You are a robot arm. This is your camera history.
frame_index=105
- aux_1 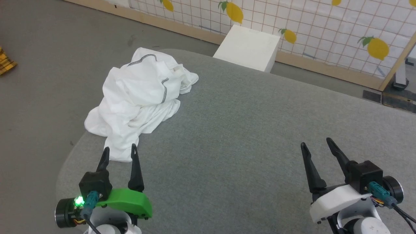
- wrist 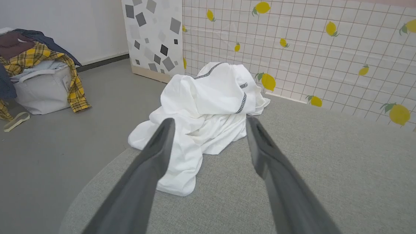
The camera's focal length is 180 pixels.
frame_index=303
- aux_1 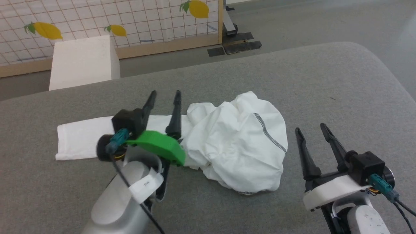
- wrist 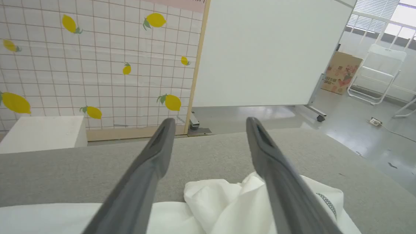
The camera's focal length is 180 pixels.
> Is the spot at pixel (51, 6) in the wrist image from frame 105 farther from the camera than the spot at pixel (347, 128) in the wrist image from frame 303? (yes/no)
No.
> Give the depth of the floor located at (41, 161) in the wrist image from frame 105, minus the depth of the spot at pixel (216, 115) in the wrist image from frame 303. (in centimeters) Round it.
-57
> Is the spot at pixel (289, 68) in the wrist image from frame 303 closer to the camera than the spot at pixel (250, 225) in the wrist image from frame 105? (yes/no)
No.
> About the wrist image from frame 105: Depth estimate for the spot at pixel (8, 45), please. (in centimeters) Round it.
78
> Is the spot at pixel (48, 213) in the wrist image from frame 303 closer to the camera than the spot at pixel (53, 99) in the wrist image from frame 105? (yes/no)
Yes.
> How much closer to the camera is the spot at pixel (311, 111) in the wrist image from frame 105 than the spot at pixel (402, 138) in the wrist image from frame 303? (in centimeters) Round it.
123
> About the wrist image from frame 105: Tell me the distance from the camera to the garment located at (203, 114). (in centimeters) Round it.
33
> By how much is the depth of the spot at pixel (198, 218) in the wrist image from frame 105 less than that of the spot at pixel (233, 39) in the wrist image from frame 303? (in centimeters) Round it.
79
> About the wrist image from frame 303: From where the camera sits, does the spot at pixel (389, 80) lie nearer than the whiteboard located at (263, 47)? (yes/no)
No.
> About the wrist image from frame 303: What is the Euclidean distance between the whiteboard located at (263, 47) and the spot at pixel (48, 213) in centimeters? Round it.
120
